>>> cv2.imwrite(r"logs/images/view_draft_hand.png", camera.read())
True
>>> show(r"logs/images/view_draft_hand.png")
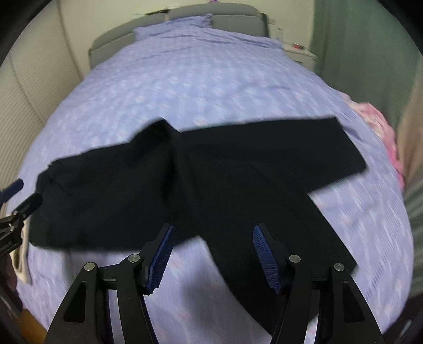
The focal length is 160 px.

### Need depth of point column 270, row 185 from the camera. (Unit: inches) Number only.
10.0

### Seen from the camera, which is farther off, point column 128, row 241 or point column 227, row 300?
point column 128, row 241

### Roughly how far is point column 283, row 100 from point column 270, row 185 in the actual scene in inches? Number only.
11.0

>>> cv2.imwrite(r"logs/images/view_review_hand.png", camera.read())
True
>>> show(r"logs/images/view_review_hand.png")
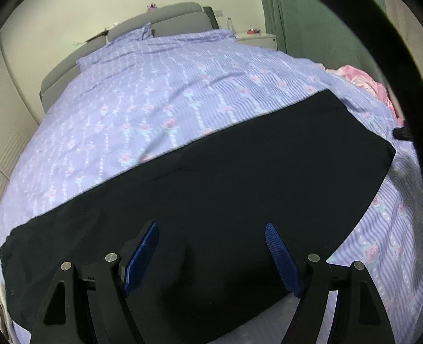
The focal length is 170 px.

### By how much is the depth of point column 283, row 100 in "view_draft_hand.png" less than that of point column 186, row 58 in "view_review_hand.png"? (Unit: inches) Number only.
7.3

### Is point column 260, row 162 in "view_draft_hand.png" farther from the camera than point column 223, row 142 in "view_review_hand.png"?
Yes

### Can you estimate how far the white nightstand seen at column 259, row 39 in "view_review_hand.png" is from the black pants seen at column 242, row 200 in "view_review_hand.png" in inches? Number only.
66.7

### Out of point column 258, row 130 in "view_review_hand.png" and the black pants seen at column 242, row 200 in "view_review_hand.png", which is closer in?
black pants seen at column 242, row 200 in "view_review_hand.png"

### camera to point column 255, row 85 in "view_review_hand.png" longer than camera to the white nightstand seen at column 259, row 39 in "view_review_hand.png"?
No

